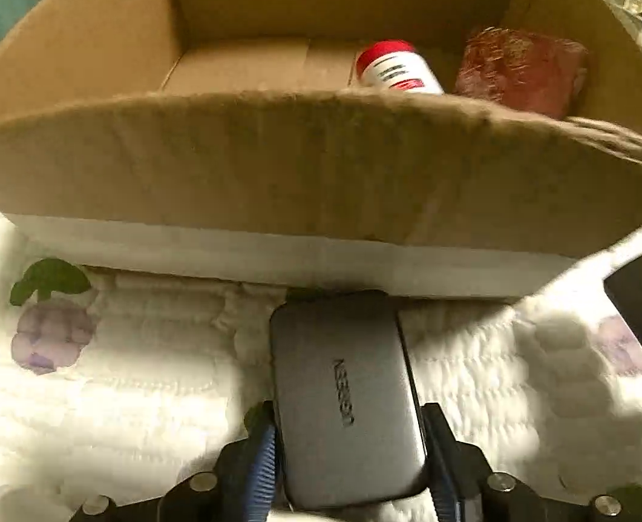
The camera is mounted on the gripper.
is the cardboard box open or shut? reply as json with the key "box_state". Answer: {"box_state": "open"}
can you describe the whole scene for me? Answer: a dark grey rectangular device with lettering on it sits between the gripper's black fingers, over a white quilted cloth with purple flowers and green leaves. behind it is a cardboard box holding a white container with a red cap and a reddish block-shaped item. light falls across the cloth in bright patches and shadows.
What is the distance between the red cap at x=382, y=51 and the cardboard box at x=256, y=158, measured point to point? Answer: The vector from the red cap at x=382, y=51 to the cardboard box at x=256, y=158 has a length of 136 millimeters.
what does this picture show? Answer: a gripper around a dark grey rectangular device on a flowered quilt, in front of a cardboard box with a couple of items inside.
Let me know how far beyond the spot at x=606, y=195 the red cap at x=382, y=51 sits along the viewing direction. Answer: Taking the spot at x=606, y=195 as the reference, the red cap at x=382, y=51 is farther away by 101 millimeters.
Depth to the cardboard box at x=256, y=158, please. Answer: The distance from the camera to the cardboard box at x=256, y=158 is 68 millimeters.
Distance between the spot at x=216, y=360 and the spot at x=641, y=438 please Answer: Taking depth into account, the spot at x=216, y=360 and the spot at x=641, y=438 are 180 millimeters apart.
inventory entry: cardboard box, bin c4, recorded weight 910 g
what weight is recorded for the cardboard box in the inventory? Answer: the recorded weight of the cardboard box is 910 g.
